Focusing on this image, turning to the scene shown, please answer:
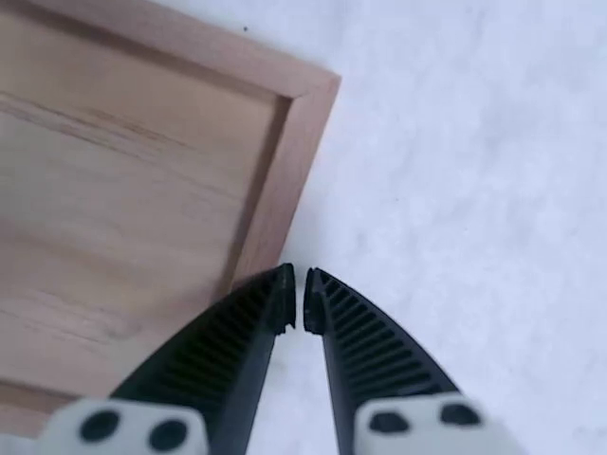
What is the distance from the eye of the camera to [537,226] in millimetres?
146

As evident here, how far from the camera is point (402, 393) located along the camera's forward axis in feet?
0.280

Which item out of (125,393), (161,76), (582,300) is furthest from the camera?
(582,300)

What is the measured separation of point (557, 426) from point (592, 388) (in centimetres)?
2.0

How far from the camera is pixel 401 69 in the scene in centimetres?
13.0

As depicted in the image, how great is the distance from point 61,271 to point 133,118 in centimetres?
5.2

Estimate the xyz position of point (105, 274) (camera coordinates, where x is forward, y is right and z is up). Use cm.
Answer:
(13.3, -6.5, -1.4)

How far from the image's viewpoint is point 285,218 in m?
0.133

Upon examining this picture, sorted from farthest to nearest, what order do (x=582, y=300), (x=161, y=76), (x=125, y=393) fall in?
1. (x=582, y=300)
2. (x=161, y=76)
3. (x=125, y=393)

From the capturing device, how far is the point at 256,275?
0.134 m

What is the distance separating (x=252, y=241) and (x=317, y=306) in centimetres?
3.2

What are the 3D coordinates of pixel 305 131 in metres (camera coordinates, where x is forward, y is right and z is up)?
(0.128, -0.003, 0.029)

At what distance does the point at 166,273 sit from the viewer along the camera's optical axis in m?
0.135

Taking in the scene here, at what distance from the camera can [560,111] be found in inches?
5.44

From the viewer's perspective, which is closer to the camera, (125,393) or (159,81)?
(125,393)

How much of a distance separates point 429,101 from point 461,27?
23 millimetres

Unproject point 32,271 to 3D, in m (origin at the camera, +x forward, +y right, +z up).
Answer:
(0.131, -0.086, -0.013)

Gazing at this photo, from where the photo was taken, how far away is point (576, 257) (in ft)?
0.492

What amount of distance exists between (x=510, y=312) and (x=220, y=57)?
0.128 m

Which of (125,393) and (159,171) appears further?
(159,171)

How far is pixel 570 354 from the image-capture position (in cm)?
15.8

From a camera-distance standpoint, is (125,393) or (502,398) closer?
(125,393)

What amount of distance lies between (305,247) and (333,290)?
2.5cm
